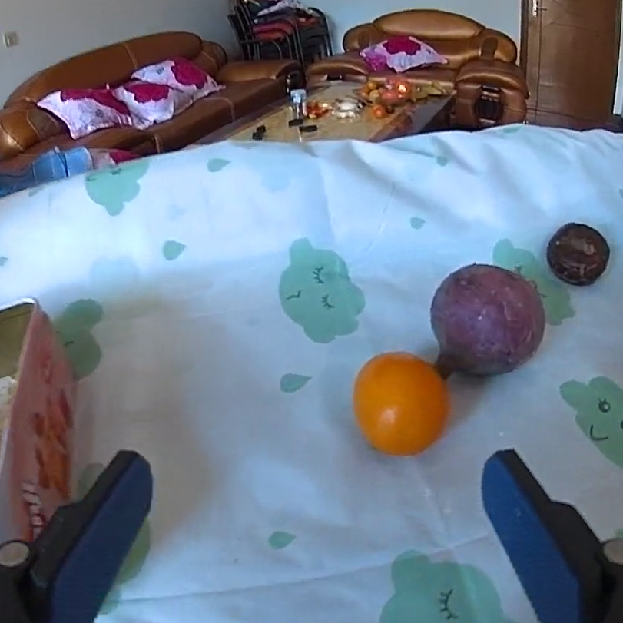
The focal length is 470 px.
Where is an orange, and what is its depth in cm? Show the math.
Pixel: (401, 404)
Endpoints: (401, 352), (401, 455)
Span in the image = 455 - 352 = 103 px
Real span ≈ 3.8 cm
Distance from the camera = focal length · real span / span in the image = 470 · 3.8 / 103 = 17.3 cm
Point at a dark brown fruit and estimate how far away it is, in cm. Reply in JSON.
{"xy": [576, 254], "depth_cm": 24.4}
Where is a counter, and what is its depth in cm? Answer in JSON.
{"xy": [251, 572], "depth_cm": 14.2}
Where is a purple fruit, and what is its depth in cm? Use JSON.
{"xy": [486, 319], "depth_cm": 17.5}
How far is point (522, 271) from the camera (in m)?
0.267
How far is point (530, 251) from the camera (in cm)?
26.8
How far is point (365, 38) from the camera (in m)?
3.186
